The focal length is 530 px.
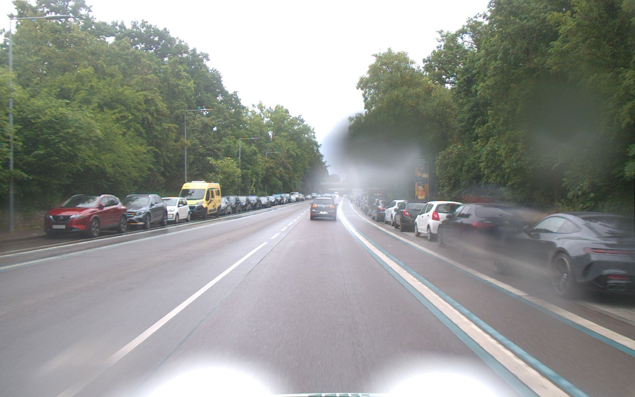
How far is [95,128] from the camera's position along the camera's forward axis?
77.9 ft

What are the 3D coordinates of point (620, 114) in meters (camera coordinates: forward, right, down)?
(17.69, 9.87, -2.56)

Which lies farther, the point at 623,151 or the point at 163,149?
the point at 163,149

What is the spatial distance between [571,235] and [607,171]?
610 inches

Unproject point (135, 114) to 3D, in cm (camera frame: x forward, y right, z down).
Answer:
(3348, -1174, -484)

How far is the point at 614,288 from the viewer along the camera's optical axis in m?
8.05

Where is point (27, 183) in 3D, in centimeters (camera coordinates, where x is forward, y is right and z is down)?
(2649, -1465, -55)

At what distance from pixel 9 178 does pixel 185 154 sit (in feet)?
78.1

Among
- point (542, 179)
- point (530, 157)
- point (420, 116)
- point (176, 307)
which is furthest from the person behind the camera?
point (420, 116)

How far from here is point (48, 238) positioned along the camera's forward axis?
67.7ft

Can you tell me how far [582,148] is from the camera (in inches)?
768

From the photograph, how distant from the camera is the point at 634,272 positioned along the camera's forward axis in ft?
25.7

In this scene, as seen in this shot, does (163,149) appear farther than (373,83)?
No

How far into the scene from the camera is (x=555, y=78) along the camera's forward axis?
91.4 ft

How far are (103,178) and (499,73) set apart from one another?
22820 mm

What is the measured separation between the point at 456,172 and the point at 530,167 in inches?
967

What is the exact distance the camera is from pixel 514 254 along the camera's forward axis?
10999mm

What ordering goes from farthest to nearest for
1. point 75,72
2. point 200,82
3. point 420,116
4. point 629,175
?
point 200,82 > point 420,116 > point 75,72 > point 629,175

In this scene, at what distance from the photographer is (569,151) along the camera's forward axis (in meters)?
20.3

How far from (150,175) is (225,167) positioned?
22.0 metres

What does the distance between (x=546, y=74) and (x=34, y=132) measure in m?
23.2

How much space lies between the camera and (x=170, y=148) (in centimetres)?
3912

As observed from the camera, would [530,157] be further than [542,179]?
No
